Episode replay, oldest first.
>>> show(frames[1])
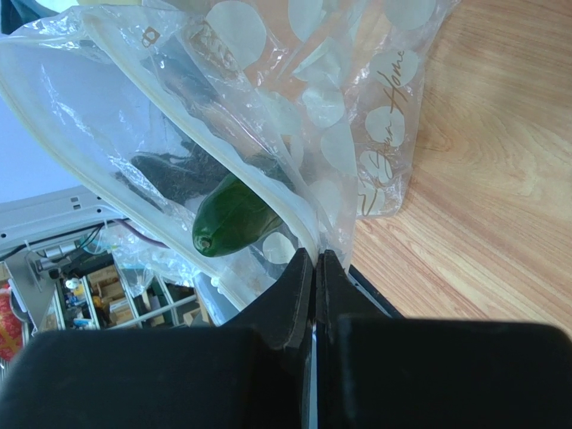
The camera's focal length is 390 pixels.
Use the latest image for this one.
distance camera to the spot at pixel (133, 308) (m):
4.409
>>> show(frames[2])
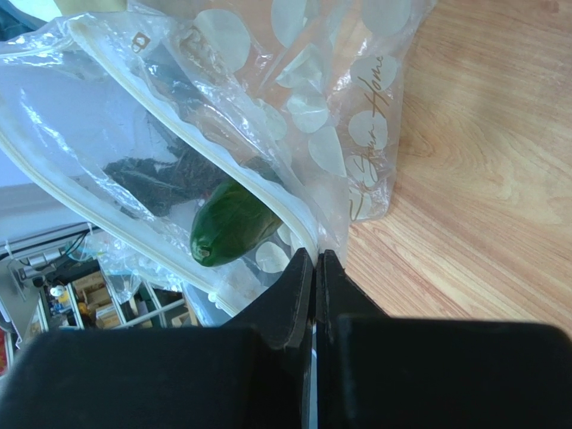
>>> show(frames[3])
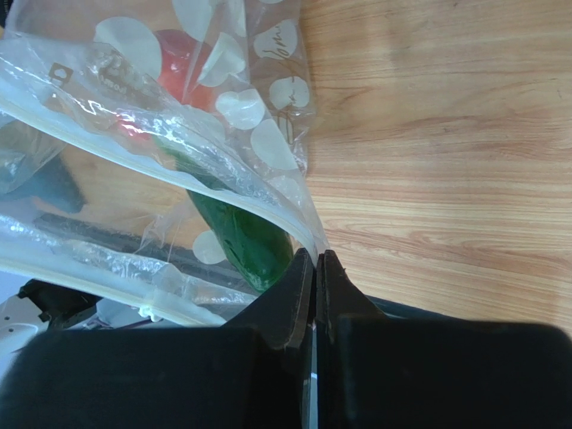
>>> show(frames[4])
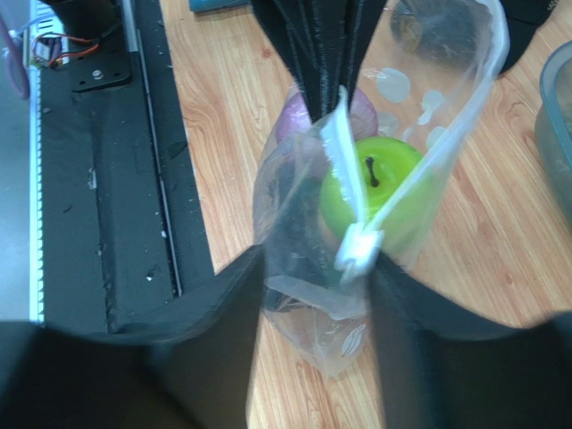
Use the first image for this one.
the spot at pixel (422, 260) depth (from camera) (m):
0.295
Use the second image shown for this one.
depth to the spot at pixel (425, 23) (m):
0.226
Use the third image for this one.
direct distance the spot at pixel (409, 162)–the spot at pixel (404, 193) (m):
0.026
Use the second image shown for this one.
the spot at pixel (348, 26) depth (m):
0.237
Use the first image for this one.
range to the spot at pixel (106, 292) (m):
4.472
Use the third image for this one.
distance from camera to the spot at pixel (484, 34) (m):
0.189
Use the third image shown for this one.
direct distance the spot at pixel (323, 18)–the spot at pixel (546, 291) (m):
0.229
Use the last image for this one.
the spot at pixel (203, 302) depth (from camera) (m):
0.095
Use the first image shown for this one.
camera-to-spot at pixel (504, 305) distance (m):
0.240
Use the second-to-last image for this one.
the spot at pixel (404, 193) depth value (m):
0.269
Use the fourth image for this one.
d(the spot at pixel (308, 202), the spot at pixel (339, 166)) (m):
0.024
